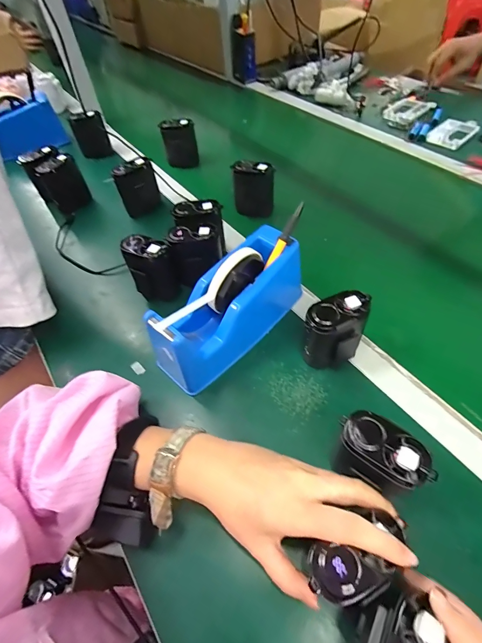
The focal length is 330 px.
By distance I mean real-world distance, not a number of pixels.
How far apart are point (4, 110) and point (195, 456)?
0.970 metres

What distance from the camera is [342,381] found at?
14.89 inches

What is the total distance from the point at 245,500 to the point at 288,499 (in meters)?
0.031

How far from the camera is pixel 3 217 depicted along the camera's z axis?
368mm

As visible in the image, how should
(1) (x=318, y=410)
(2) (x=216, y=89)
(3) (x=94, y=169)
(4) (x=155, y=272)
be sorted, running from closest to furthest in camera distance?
(1) (x=318, y=410) → (4) (x=155, y=272) → (3) (x=94, y=169) → (2) (x=216, y=89)

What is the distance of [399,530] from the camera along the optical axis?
0.733ft

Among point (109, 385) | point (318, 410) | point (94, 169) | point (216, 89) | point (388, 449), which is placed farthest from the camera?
point (216, 89)

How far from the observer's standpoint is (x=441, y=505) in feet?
0.954

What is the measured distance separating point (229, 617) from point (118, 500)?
129mm

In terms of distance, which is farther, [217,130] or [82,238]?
[217,130]

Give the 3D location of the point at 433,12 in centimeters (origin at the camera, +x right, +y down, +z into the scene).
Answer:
(71.0, -114.0, 122.5)

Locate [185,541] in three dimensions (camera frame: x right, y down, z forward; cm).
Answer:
(-5.0, 19.7, 29.8)

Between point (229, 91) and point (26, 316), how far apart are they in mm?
1061

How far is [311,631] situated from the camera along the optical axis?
265mm

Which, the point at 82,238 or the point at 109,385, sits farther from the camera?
the point at 82,238

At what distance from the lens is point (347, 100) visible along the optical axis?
820mm

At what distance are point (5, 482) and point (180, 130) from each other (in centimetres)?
65.9

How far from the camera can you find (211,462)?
25.8 cm

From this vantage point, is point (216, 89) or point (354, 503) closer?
point (354, 503)

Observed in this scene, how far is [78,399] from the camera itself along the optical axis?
287 millimetres

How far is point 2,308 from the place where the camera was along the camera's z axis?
1.273ft

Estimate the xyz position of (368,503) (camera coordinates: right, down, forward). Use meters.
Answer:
(0.089, 0.127, 0.233)

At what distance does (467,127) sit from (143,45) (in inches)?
51.93
